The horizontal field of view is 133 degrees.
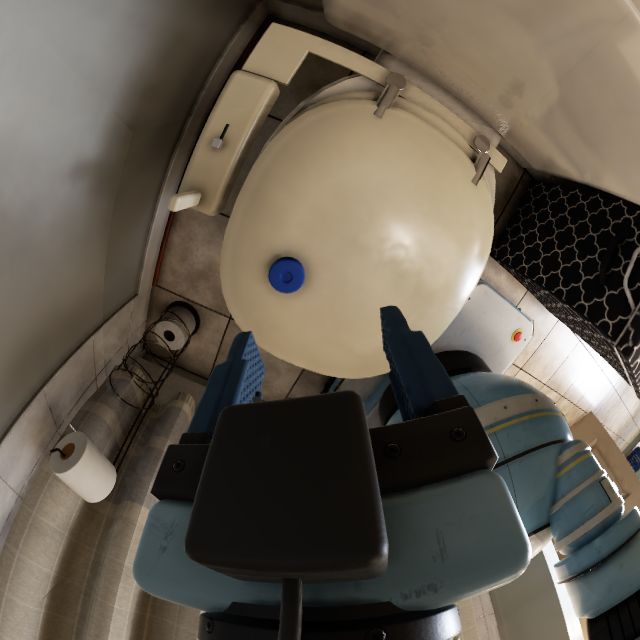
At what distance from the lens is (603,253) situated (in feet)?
1.209

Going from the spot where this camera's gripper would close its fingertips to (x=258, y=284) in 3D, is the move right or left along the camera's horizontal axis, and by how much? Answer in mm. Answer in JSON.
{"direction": "left", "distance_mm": 80}

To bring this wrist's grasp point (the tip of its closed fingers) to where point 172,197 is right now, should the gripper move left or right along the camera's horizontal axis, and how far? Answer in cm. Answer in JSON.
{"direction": "left", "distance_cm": 16.6}

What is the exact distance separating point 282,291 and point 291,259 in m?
0.042

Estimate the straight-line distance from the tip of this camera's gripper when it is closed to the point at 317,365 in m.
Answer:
0.272

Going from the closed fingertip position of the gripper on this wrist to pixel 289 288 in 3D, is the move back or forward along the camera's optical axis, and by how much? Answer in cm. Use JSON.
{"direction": "forward", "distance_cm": 18.2}

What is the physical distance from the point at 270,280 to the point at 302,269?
4.2 cm

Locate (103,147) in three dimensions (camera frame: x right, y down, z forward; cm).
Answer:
(-35.6, -28.4, 29.2)

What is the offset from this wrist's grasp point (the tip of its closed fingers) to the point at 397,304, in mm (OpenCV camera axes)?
(108, -33, 214)

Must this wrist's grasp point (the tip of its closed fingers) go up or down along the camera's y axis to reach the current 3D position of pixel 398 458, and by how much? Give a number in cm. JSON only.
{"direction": "down", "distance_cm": 2.2}

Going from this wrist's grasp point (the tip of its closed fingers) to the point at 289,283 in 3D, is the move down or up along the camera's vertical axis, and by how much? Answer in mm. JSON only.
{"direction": "up", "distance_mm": 56}

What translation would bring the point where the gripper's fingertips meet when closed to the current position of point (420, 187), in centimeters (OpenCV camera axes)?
(12.3, -17.2, 13.6)

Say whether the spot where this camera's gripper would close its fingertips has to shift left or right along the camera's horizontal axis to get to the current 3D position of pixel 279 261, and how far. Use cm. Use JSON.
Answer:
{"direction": "left", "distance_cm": 4.8}

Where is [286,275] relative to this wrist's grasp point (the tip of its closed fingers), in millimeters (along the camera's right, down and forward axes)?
(-40, -66, 176)

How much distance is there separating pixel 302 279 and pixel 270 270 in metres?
0.041

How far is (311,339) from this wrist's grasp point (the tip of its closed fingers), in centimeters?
24.0

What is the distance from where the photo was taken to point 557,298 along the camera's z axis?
0.484 m

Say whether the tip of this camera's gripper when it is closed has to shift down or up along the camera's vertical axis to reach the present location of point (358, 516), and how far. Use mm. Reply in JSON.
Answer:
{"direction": "down", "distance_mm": 16}

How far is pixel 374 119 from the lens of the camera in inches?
10.11

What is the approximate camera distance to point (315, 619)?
0.027 m
